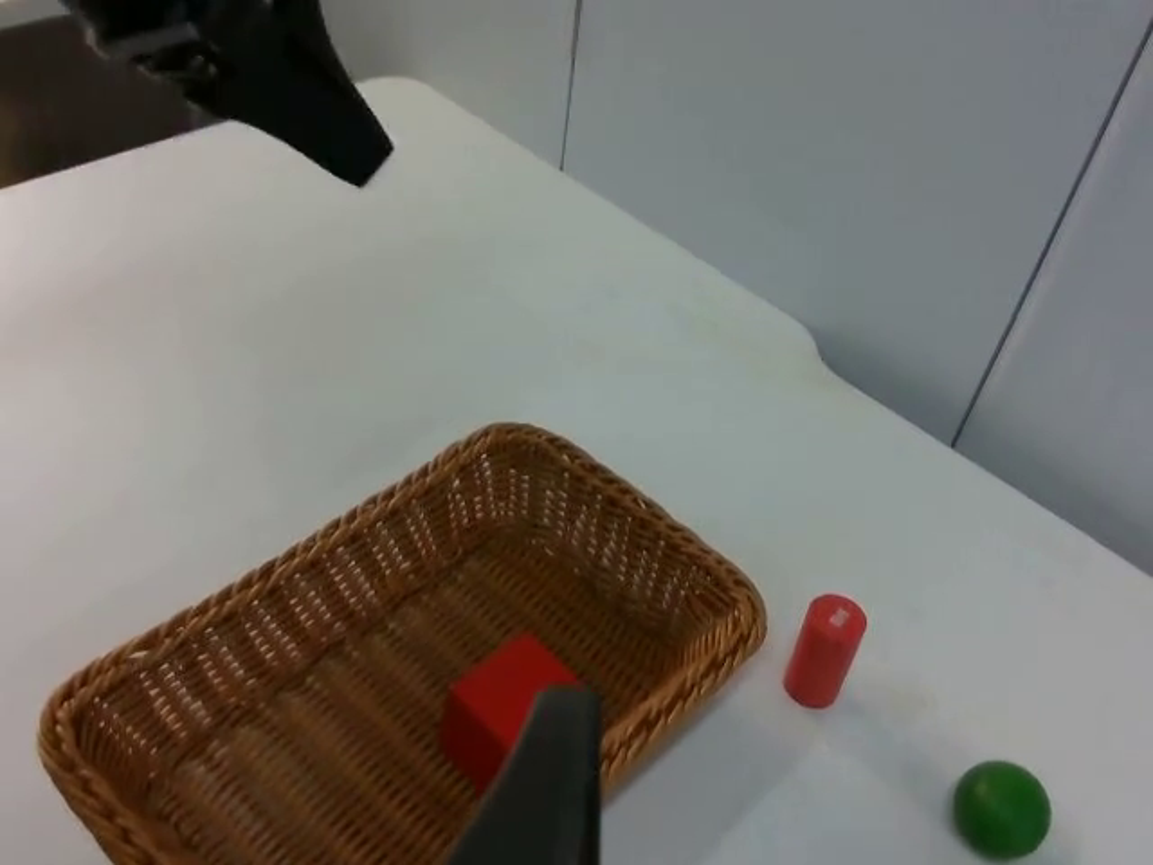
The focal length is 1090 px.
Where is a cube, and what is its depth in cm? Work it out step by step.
Pixel: (507, 705)
Edge pixels: (450, 761), (545, 647)
Size in pixels = √((545 - 450)² + (761 - 647)²) = 148 px
Actual size ≈ 6.9 cm
Depth = focal length · actual size / size in pixels = 1090 · 6.9 / 148 = 50.8 cm
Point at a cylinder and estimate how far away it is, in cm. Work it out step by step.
Pixel: (824, 651)
Edge pixels: (797, 641), (852, 662)
Size in pixels = √((852 - 797)² + (662 - 641)²) = 59 px
Actual size ≈ 2.9 cm
Depth = focal length · actual size / size in pixels = 1090 · 2.9 / 59 = 53.6 cm
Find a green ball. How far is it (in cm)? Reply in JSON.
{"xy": [1004, 808], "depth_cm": 51.2}
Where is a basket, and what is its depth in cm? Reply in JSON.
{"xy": [218, 631], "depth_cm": 50.6}
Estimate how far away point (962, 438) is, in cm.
78.2
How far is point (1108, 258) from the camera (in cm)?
65.4
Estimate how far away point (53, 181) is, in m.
0.849
